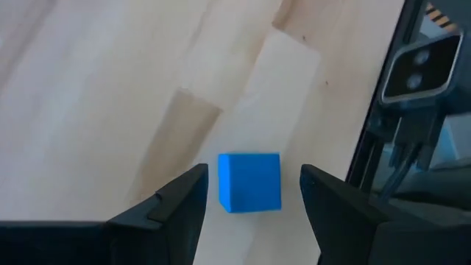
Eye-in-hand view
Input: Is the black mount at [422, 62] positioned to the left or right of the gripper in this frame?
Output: Right.
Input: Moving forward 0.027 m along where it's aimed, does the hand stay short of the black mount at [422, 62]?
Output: Yes.
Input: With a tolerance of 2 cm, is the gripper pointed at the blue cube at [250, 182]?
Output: Yes.
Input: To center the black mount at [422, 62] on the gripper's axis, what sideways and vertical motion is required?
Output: 4.1 in to the right and 1.9 in up.
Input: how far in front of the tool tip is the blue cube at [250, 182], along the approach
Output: Around 0.3 in.
